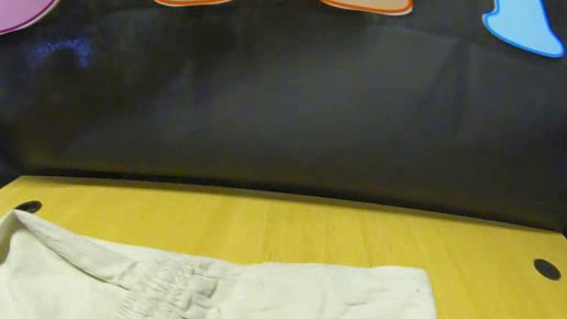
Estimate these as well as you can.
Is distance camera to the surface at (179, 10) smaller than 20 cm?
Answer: No.
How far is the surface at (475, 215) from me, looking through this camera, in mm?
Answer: 557 mm.
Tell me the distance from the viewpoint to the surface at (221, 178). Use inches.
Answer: 21.8 in.
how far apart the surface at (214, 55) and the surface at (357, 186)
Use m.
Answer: 0.302 m.
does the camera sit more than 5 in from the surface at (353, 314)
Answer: Yes.
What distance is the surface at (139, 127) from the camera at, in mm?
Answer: 512 mm.
